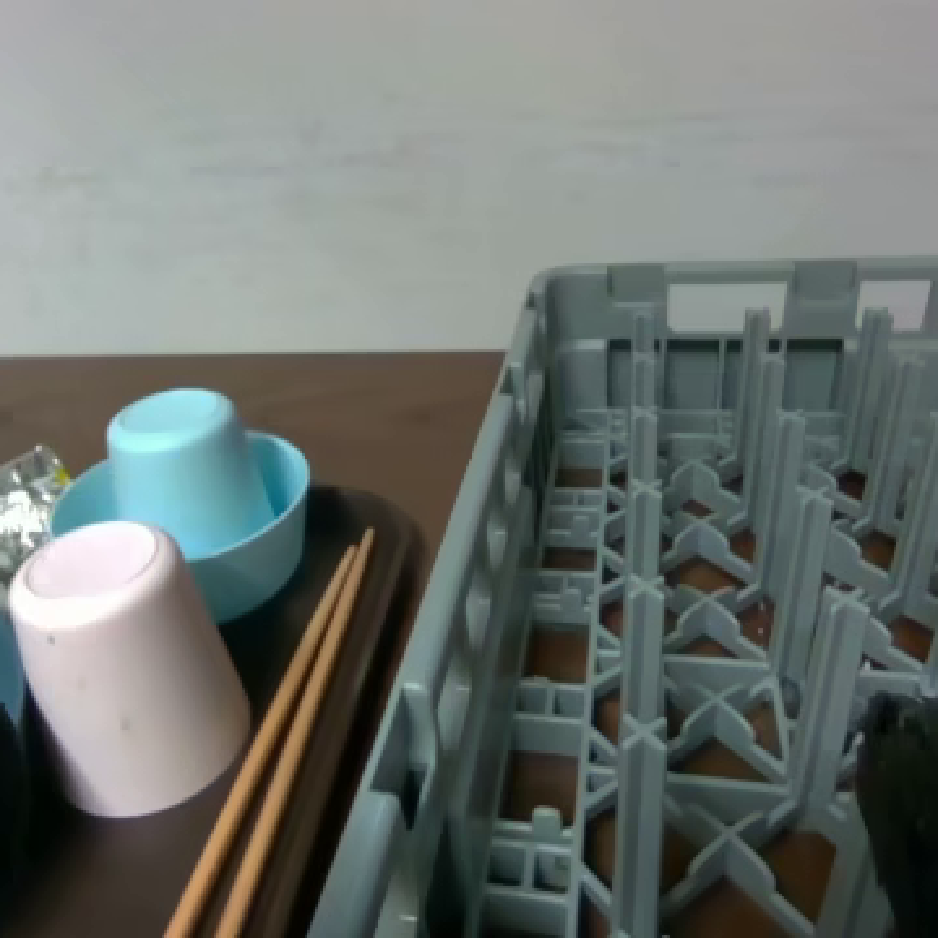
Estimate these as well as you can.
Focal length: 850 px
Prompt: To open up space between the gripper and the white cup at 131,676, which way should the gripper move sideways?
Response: right

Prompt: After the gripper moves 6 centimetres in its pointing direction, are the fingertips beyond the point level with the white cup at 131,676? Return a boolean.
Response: false

